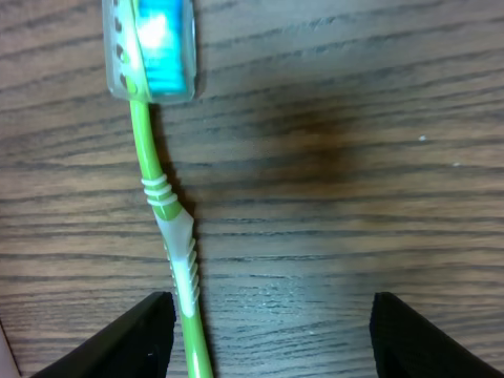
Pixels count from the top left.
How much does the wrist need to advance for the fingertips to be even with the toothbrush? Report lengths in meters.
0.031 metres along the approach axis.
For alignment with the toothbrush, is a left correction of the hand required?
Yes
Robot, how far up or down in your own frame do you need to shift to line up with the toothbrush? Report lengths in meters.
Move 0.073 metres up.
